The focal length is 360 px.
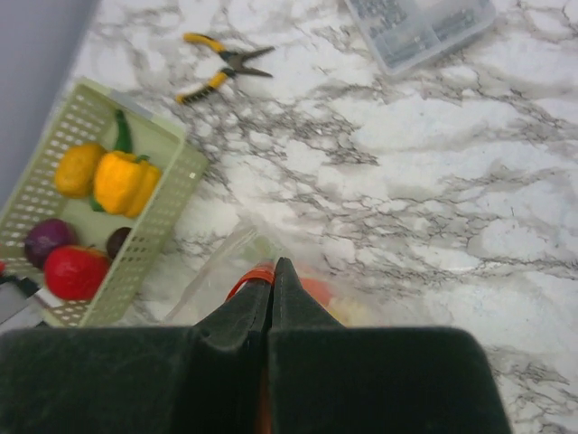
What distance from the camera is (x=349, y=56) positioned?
0.477m

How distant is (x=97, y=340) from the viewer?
0.033 m

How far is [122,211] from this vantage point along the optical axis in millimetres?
481

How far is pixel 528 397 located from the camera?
1.215 ft

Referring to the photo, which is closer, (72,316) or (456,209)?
(456,209)

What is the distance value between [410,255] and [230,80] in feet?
1.156

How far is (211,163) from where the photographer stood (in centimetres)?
50.8

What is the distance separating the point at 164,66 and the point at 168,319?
0.387m

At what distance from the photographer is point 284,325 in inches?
3.11

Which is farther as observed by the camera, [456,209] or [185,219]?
[185,219]

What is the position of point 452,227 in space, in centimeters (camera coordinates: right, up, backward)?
(18.8, -1.0, -41.3)

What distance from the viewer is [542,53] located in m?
0.414

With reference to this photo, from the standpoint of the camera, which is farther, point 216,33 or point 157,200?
point 216,33

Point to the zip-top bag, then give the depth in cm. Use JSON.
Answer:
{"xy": [217, 271], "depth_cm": 46.8}

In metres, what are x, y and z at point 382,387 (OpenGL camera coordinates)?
(0.008, -0.015, -0.030)

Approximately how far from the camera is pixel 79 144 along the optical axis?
0.531 m

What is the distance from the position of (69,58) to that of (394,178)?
24.51 inches

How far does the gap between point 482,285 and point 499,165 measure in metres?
0.141

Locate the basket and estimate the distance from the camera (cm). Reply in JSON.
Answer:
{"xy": [153, 235], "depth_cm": 47.0}
